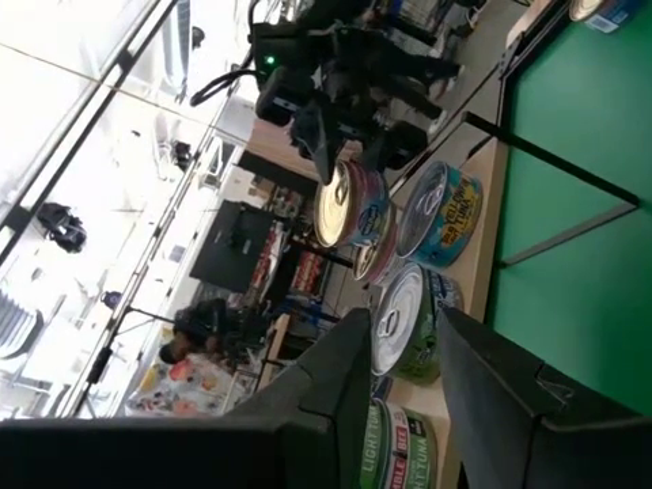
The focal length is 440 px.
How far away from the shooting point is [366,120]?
0.461m

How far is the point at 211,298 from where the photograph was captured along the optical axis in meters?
3.397

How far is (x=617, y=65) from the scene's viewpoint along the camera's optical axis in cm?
45.3

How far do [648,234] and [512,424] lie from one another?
366mm

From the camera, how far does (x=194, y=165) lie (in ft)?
17.339

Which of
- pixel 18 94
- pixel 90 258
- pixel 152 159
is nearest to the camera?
pixel 18 94

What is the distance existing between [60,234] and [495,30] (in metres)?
4.203

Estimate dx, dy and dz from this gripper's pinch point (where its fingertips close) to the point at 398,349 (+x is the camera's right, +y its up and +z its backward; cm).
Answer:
(2.9, -5.0, -18.1)

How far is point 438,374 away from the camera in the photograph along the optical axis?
28.9 centimetres

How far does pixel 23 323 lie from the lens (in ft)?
12.535

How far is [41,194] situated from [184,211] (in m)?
2.458

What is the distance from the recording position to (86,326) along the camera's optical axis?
4.400 meters

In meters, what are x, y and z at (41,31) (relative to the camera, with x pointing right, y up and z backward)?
(-1.908, 1.434, -3.136)

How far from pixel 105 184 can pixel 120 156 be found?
362 millimetres

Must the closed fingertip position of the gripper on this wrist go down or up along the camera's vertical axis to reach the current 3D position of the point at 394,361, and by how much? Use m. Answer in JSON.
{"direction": "down", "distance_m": 0.059}

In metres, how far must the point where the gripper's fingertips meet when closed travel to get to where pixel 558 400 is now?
0.051

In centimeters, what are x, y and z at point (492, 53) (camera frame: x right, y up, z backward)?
(126.6, 145.1, -323.8)

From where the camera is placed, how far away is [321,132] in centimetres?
42.9

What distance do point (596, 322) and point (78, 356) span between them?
4.759 meters

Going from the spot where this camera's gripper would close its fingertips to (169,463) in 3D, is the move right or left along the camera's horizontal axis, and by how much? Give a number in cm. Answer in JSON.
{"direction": "left", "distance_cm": 3.3}

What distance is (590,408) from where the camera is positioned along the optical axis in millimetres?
56

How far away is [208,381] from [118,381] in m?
0.793

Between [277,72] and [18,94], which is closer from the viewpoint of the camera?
[277,72]

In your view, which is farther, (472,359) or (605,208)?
(605,208)

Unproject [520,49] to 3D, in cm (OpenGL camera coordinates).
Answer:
(32.2, 32.2, -69.9)

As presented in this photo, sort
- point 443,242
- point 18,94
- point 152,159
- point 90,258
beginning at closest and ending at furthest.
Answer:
point 443,242 → point 18,94 → point 90,258 → point 152,159

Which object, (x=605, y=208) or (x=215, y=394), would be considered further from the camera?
(x=215, y=394)
